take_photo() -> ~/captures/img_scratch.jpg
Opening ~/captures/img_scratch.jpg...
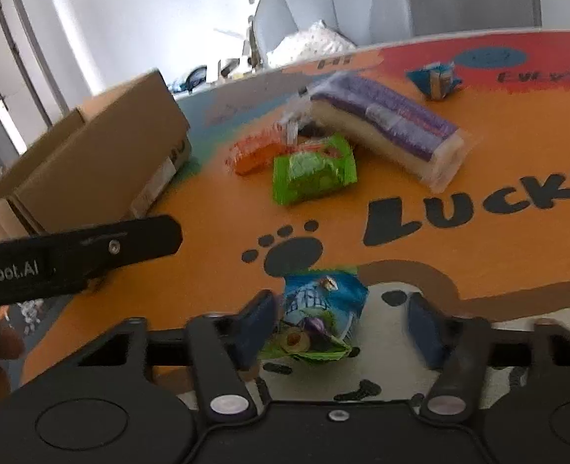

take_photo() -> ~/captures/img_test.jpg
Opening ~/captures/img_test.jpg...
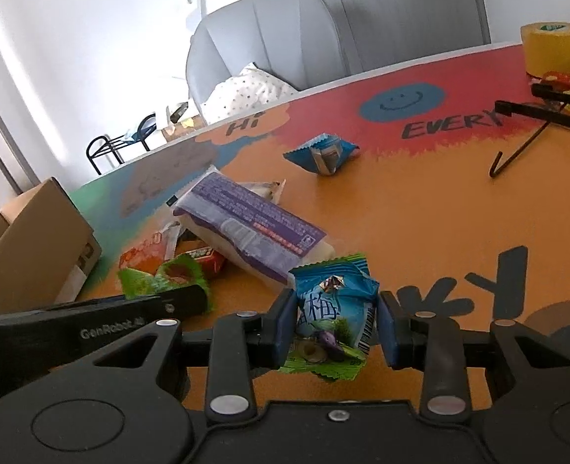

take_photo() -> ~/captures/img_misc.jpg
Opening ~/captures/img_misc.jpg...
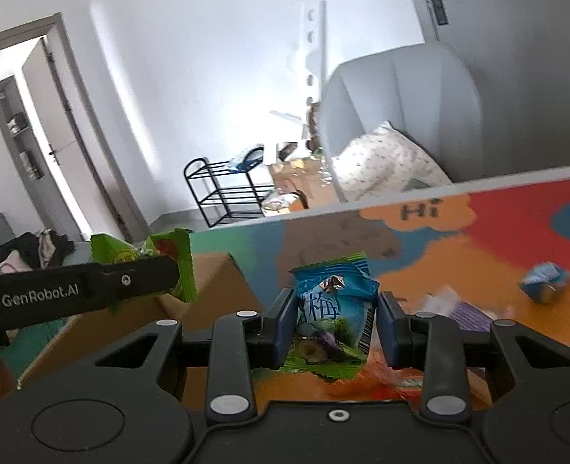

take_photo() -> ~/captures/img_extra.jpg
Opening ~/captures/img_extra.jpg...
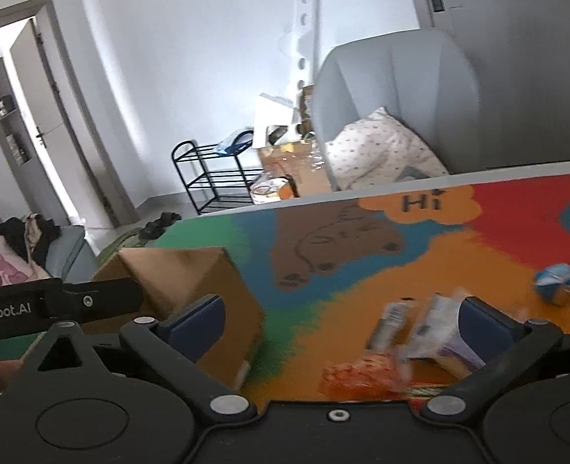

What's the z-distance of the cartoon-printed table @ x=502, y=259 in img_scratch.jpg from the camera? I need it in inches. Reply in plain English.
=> The distance between the lens and the cartoon-printed table @ x=502, y=259 in img_scratch.jpg is 6.5 in.
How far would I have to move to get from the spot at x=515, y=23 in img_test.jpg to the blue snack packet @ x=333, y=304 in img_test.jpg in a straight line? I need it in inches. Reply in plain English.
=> Going straight from the spot at x=515, y=23 in img_test.jpg to the blue snack packet @ x=333, y=304 in img_test.jpg covers 64.2 in.
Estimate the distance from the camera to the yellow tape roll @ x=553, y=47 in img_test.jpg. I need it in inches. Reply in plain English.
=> The z-distance from the camera to the yellow tape roll @ x=553, y=47 in img_test.jpg is 10.4 in.
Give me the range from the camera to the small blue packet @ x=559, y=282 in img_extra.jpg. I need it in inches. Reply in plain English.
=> The small blue packet @ x=559, y=282 in img_extra.jpg sits 8.6 in from the camera.
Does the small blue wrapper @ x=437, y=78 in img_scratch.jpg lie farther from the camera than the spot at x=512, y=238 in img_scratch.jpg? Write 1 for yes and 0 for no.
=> 1
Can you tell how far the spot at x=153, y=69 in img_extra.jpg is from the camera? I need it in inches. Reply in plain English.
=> The depth of the spot at x=153, y=69 in img_extra.jpg is 90.5 in.
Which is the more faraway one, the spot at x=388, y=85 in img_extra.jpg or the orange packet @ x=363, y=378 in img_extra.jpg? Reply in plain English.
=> Between the spot at x=388, y=85 in img_extra.jpg and the orange packet @ x=363, y=378 in img_extra.jpg, the one lying at greater depth is the spot at x=388, y=85 in img_extra.jpg.
